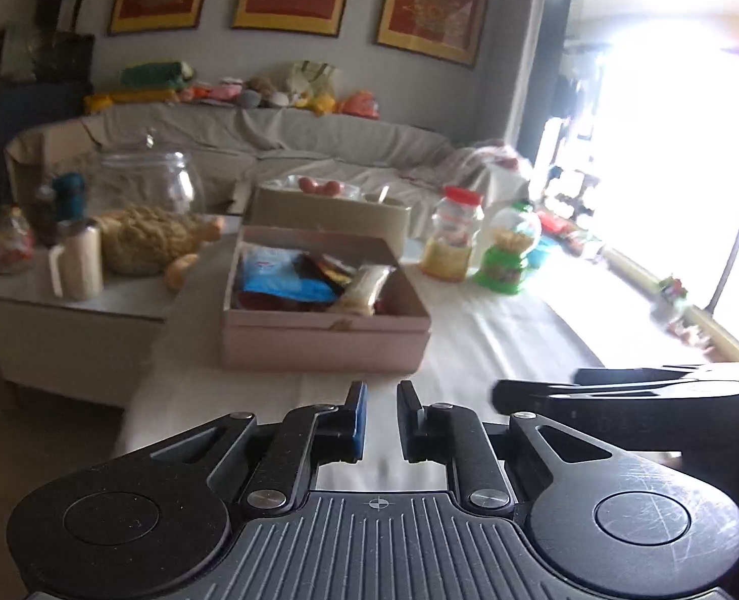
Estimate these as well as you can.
What distance is the point at (x=550, y=281) from the camera at? (Unit: m) Round it. Answer in JSON.
=> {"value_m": 2.4}
How far does the point at (x=224, y=332) lie from the point of view of this shot? (Unit: m) Round it. Answer in JSON.
=> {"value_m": 0.3}
Report the point-to-point distance between the point at (x=564, y=439) and the point at (x=224, y=332). (Unit: m) Round it. Answer in JSON.
=> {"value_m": 0.3}
Estimate the camera's range to the point at (x=651, y=165). (Unit: m) Round it. Answer in JSON.
=> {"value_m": 2.3}
Judging by depth only, is the point at (x=564, y=439) nearer to the viewer than the point at (x=622, y=336)? Answer in JSON.
=> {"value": true}
Guess how far the point at (x=546, y=380) is from the lens. (Unit: m) Round it. Answer in JSON.
=> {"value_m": 0.4}
Can you estimate how far the point at (x=691, y=332) is from the point at (x=651, y=165)? (Unit: m) Round it. Answer in JSON.
=> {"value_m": 1.4}
